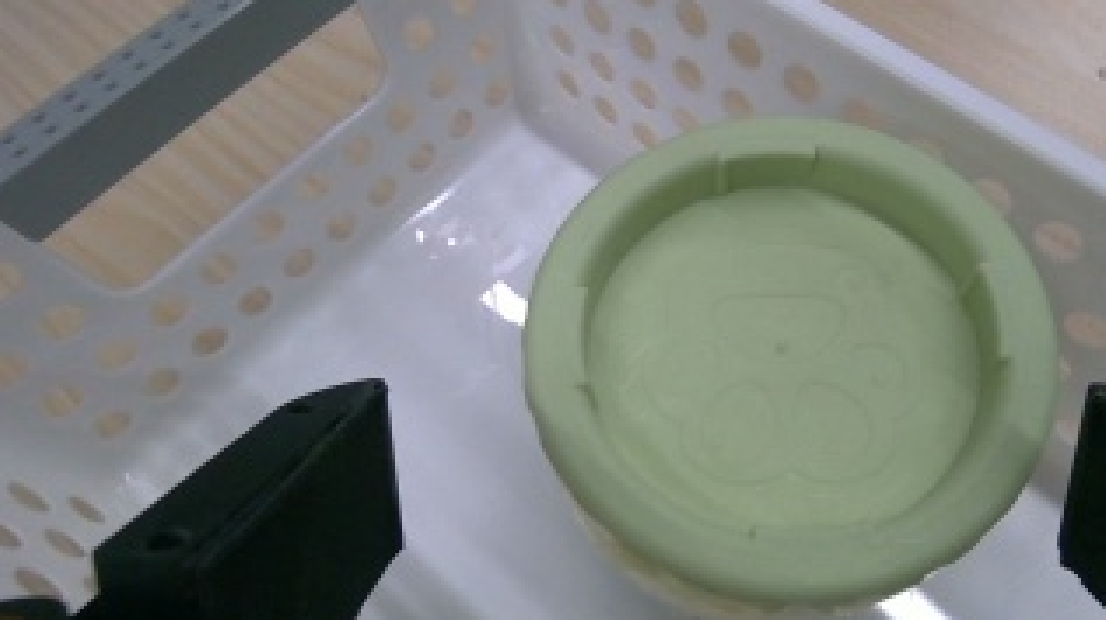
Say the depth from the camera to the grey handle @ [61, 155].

~13.6 cm.

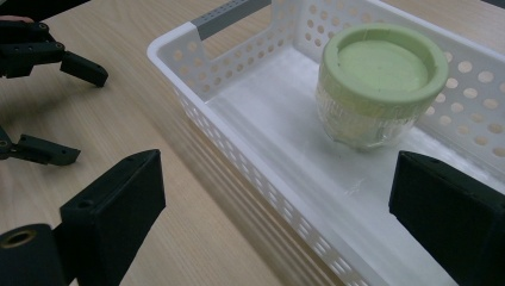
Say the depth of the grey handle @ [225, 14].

~21.4 cm.

